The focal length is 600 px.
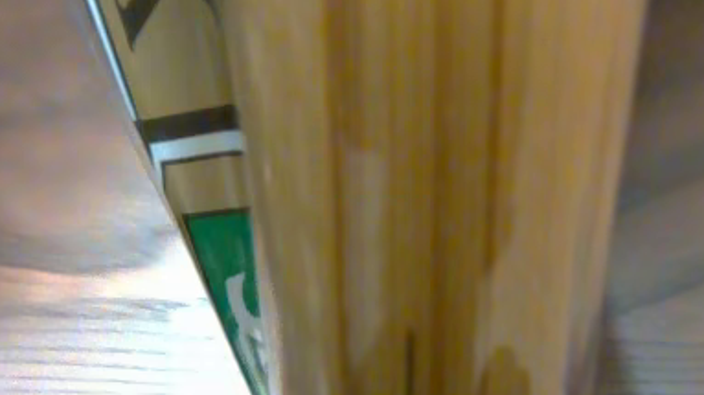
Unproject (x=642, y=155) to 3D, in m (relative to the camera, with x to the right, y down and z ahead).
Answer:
(0.053, -0.008, 0.103)

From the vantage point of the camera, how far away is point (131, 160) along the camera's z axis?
135mm

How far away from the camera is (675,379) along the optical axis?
11.9 cm

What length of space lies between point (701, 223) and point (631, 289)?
19 mm

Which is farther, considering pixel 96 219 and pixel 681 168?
pixel 96 219

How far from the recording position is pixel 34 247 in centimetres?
15.4

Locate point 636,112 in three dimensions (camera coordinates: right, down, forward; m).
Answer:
(0.050, -0.015, 0.100)

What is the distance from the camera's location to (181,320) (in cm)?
15.1

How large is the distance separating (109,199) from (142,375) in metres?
0.05

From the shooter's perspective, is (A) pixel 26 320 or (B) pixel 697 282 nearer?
(B) pixel 697 282

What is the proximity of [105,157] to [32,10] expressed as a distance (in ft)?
0.10

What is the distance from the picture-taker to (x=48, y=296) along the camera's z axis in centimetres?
16.0

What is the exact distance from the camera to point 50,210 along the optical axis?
148mm

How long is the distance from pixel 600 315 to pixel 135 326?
0.366 ft

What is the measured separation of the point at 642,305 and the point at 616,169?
0.03 m

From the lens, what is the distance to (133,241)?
145 millimetres

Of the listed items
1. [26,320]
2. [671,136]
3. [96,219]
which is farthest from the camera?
[26,320]

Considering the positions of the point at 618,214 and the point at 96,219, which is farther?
the point at 96,219

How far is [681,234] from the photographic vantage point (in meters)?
0.11

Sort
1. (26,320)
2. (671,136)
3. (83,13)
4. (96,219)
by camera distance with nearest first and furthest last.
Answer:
(671,136) < (83,13) < (96,219) < (26,320)

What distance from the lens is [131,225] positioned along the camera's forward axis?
14.3cm

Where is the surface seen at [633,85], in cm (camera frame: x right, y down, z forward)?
(4.8, -1.9, 9.7)

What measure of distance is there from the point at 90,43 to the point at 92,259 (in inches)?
2.08
